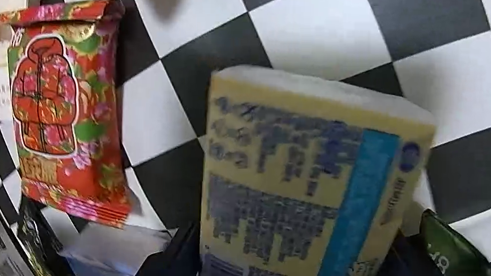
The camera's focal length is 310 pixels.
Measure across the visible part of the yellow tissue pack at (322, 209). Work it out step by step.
True size ≈ 5.6 cm
Edge pixels: (202, 184), (398, 225)
Size in pixels = √((398 − 202)² + (225 − 184)²) = 200 px
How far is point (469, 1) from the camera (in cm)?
8.9
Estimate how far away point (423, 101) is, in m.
0.104
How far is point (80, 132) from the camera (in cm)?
11.2
